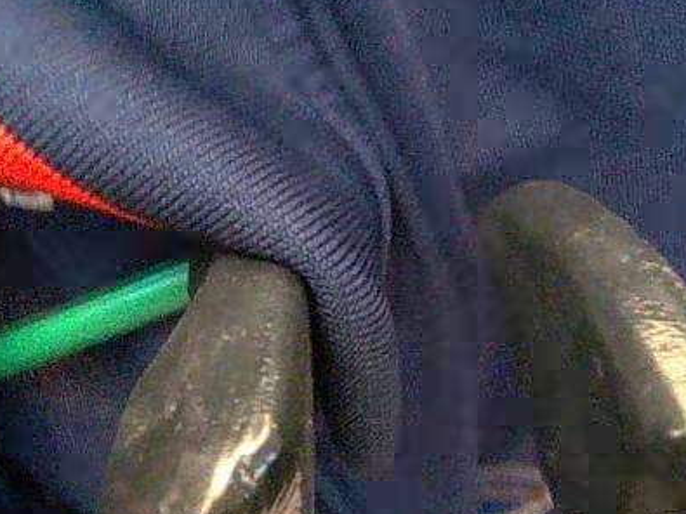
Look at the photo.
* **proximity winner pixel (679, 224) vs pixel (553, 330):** pixel (553, 330)
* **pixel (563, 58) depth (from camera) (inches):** 3.8
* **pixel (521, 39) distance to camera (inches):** 3.7
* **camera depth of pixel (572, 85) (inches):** 3.8
